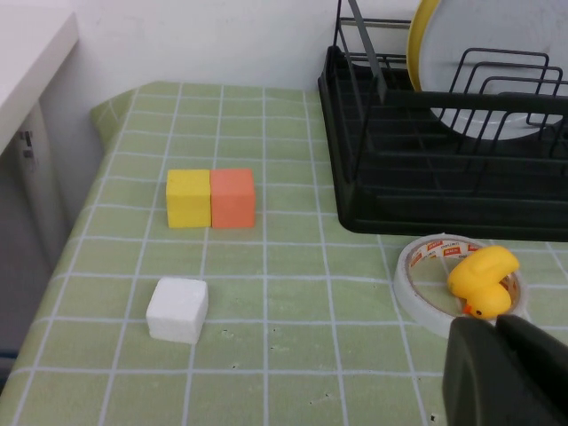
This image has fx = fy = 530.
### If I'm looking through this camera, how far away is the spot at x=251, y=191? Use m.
I'd say 0.464m.

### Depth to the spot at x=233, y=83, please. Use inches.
Approximately 27.9in.

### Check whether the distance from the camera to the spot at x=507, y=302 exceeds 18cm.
Yes

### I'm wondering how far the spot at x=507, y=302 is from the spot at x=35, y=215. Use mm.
~631mm

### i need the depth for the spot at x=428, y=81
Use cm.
It's roughly 58.4cm from the lens.

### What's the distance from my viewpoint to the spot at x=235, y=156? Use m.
It's about 0.577m away.

